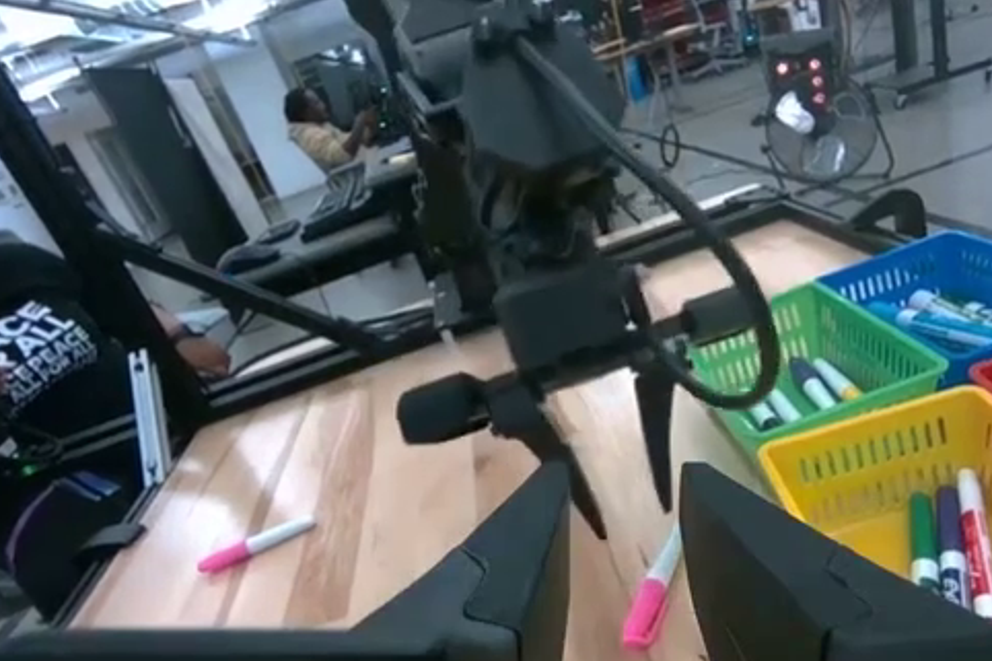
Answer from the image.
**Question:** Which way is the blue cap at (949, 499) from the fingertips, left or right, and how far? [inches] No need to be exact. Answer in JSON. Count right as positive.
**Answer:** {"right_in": 7}

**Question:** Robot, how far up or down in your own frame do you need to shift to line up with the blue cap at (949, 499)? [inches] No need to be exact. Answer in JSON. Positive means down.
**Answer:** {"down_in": 5}

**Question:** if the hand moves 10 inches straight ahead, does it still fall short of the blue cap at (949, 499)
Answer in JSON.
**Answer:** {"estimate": false}

